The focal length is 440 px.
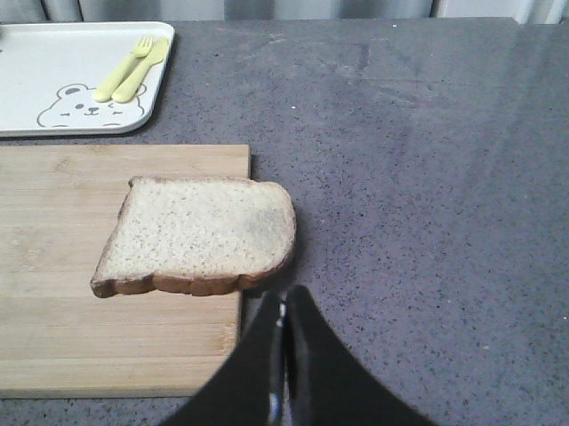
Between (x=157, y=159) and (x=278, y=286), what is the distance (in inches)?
7.00

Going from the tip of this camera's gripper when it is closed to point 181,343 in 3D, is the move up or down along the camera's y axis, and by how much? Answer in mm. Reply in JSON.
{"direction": "down", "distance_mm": 60}

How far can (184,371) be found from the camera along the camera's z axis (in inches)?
10.71

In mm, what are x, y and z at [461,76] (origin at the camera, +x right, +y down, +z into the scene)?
(229, -160, 561)

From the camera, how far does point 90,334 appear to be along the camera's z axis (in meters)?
0.291

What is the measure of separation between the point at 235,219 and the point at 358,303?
0.113 metres

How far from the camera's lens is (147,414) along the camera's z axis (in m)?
0.270

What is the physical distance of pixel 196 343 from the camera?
0.286 metres

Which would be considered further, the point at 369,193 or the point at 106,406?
the point at 369,193

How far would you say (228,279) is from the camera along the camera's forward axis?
30.3 centimetres

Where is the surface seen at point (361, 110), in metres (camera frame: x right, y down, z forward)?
(0.092, -0.107, 0.507)

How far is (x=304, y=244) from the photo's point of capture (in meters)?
0.366

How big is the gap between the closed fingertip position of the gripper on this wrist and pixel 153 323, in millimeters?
207

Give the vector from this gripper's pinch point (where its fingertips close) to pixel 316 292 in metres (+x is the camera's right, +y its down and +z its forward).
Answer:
(0.023, 0.036, 0.215)

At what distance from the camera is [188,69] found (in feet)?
1.897

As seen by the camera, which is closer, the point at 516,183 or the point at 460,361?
the point at 460,361

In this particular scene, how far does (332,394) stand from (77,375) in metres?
0.253

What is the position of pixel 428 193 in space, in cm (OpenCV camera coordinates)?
(13.6, -0.8, 40.7)

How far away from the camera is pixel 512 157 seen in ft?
1.457

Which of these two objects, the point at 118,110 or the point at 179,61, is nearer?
the point at 118,110

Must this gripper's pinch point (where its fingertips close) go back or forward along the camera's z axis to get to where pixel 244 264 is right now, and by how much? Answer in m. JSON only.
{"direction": "forward", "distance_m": 0.194}

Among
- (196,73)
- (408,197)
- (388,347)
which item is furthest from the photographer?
(196,73)

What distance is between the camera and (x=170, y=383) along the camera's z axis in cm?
26.7

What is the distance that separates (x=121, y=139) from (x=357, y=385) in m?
0.449

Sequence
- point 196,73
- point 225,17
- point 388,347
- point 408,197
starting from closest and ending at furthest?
point 388,347
point 408,197
point 196,73
point 225,17

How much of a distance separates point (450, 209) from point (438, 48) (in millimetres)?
324

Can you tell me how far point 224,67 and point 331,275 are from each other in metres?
0.355
